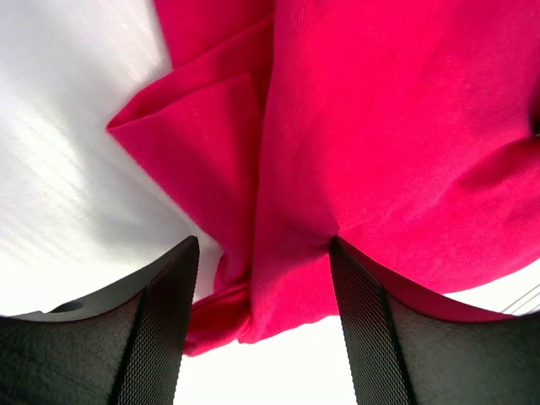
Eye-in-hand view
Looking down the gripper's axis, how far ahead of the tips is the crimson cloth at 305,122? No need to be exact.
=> ~1 centimetre
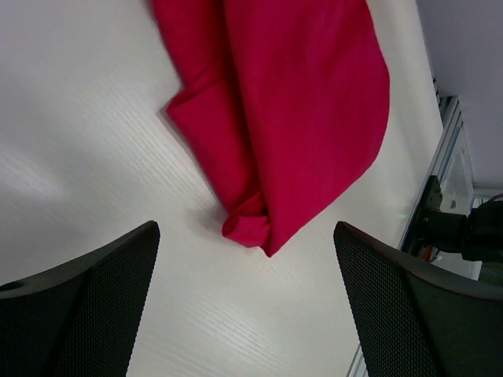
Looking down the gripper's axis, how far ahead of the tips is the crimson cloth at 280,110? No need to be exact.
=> ~10 centimetres
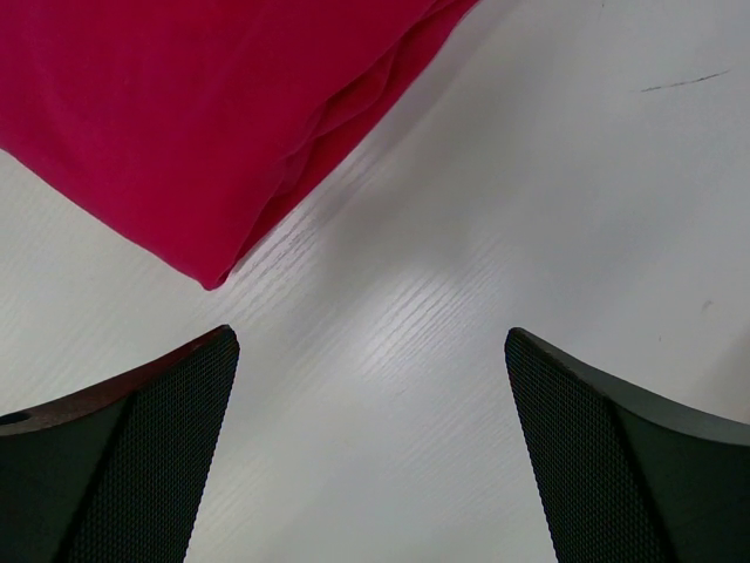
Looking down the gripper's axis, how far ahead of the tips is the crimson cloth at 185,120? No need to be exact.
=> ~7 centimetres
